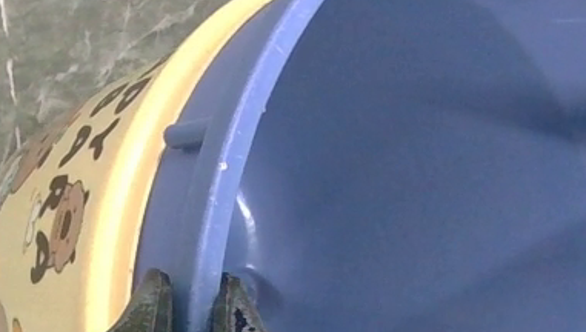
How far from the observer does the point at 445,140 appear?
11.21 inches

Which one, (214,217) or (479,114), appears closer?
(214,217)

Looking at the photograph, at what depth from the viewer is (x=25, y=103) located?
1.297 ft

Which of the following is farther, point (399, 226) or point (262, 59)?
point (399, 226)

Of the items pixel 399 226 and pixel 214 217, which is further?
pixel 399 226

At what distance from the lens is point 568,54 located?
25.9cm

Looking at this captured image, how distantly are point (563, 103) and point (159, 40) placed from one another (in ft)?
0.940

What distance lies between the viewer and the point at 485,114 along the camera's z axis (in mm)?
278

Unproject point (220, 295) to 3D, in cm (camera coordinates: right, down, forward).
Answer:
(-1.4, 2.4, 12.3)

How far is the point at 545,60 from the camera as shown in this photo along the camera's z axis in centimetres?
26.2

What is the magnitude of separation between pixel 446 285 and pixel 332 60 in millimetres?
110

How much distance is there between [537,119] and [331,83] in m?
0.084

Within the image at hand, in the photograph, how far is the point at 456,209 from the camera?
0.291 meters

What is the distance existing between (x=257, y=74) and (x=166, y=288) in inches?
1.78

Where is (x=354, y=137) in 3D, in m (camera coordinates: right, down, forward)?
(0.025, -0.012, 0.285)

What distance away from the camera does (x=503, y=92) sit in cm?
27.3

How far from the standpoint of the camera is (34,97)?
0.400 m
